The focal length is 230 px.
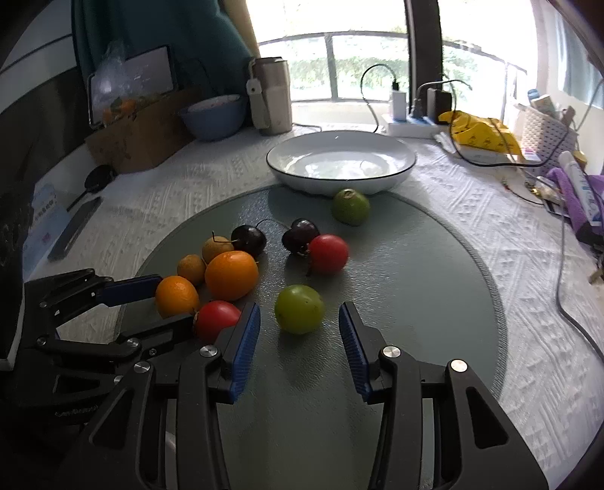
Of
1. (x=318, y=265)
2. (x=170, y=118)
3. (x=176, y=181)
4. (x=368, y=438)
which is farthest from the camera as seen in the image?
(x=170, y=118)

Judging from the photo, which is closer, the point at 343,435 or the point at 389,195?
the point at 343,435

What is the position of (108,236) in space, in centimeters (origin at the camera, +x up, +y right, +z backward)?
(1.5, -27.4, -25.3)

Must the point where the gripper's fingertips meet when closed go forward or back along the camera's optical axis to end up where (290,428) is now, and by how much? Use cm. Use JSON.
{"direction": "back", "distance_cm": 3.5}

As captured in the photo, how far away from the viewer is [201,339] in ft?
0.40

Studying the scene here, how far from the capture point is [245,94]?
1.357 feet

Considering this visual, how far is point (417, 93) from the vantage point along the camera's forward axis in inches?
12.79

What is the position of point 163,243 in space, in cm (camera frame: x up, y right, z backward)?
(0.3, -14.5, -22.0)

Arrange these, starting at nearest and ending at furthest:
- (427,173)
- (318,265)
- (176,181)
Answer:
(318,265)
(427,173)
(176,181)

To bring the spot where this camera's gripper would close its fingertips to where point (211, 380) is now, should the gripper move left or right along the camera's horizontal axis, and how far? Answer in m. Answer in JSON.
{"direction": "left", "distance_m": 0.030}

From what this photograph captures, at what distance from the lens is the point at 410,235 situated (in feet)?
0.59

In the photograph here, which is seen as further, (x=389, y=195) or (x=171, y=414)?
(x=389, y=195)

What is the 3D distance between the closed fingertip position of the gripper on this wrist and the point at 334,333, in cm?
2.6

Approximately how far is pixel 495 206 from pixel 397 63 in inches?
70.98

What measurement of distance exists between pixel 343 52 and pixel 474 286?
1.94 meters

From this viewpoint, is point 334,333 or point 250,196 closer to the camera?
point 334,333

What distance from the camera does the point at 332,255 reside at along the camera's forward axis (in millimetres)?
150

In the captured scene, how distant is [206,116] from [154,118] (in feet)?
0.38

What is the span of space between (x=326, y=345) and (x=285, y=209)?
142mm

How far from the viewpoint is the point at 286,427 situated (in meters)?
0.10

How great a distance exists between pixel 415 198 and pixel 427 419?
0.672 ft

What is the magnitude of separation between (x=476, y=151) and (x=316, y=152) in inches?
9.93

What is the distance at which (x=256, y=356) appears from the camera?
12.8cm

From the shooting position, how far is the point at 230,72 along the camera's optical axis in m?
0.38

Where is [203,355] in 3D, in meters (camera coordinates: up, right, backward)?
(-0.040, -0.035, -0.073)

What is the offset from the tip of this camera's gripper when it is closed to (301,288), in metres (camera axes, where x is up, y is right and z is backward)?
(0.013, 0.001, 0.000)

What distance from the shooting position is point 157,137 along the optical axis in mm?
380
